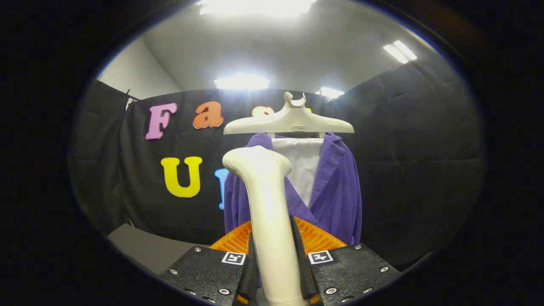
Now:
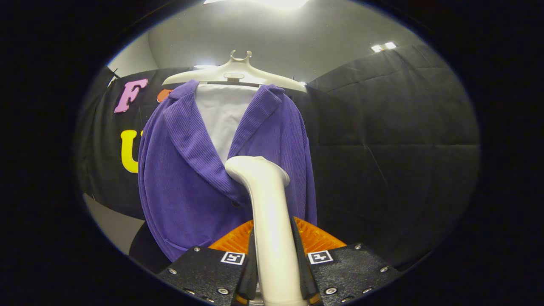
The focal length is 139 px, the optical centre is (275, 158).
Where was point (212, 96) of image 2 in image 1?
[288, 151]
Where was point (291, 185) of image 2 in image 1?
[348, 207]
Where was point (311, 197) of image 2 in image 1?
[360, 216]
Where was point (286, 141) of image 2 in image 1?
[346, 182]
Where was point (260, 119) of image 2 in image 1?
[331, 172]
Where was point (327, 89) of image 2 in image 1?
[357, 106]
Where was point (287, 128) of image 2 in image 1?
[347, 172]
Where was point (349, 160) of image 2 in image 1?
[382, 174]
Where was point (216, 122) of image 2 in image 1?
[297, 174]
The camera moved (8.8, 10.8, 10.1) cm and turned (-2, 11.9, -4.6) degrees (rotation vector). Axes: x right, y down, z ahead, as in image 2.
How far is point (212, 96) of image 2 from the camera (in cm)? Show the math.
Same point in image 1: (288, 151)
Lens distortion: too large to triangulate
Estimated depth ≈ 22.8 cm
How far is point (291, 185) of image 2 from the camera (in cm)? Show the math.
Same point in image 1: (348, 207)
Lens distortion: too large to triangulate
Estimated depth ≈ 25.0 cm
